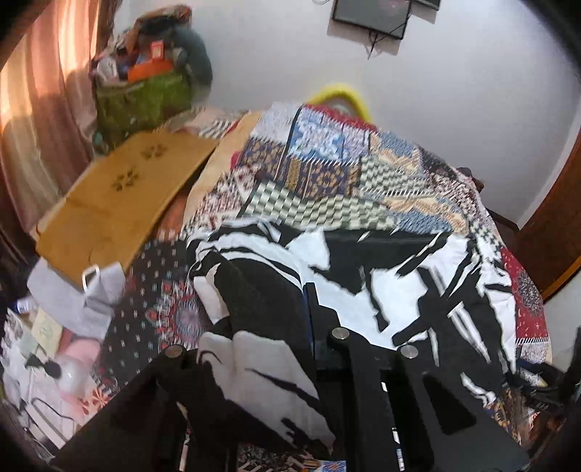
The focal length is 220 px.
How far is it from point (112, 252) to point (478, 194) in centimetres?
101.0

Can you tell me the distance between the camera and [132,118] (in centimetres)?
94.3

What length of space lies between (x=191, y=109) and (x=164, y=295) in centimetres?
88.2

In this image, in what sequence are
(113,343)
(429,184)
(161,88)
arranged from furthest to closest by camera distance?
1. (161,88)
2. (429,184)
3. (113,343)

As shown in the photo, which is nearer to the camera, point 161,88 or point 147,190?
point 147,190

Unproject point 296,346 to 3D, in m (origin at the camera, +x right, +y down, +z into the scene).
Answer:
(0.002, 0.038, 0.069)

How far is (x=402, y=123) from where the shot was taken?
118.9 cm

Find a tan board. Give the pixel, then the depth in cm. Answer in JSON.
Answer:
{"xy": [120, 203], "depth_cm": 37.1}

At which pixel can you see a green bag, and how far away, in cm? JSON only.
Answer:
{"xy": [142, 98], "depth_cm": 85.1}

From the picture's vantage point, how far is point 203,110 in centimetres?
77.2

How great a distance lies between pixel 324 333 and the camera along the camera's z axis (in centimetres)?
7.8

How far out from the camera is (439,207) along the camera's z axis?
0.386 m

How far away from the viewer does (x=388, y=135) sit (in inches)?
23.86

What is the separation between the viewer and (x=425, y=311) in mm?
212

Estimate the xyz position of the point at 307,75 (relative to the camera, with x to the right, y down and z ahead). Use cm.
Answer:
(9.5, -94.8, 108.8)

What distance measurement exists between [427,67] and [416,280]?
1.390 m

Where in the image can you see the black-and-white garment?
(363,276)

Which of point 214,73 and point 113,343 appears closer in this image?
point 113,343

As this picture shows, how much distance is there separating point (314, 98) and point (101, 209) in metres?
1.265

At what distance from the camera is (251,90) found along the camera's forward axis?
1201 mm
